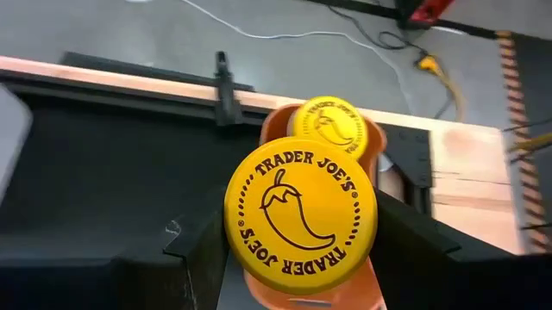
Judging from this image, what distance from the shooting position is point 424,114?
1.320 metres

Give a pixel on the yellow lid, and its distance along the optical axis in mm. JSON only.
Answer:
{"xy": [260, 259], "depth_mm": 83}

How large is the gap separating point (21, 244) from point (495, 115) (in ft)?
5.740

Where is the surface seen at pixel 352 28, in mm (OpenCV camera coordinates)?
(393, -627, 1410)

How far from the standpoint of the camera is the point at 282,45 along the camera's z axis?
1326mm

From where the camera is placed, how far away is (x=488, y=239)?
289 mm

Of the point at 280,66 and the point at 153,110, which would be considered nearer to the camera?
the point at 153,110

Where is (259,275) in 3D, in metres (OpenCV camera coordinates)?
(-0.004, 0.036, 0.082)

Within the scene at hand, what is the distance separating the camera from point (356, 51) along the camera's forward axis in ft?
4.508

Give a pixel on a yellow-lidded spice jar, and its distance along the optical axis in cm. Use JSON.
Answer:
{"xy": [301, 213], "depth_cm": 8.6}

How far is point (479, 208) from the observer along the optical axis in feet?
0.977

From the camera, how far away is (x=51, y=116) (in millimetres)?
263

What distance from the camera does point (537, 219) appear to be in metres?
1.209

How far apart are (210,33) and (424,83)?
41.66 inches

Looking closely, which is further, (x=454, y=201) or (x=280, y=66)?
(x=280, y=66)

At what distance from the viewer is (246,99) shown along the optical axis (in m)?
0.292

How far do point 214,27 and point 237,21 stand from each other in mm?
118

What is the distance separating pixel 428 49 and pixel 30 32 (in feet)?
6.020

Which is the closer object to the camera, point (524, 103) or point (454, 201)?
point (454, 201)
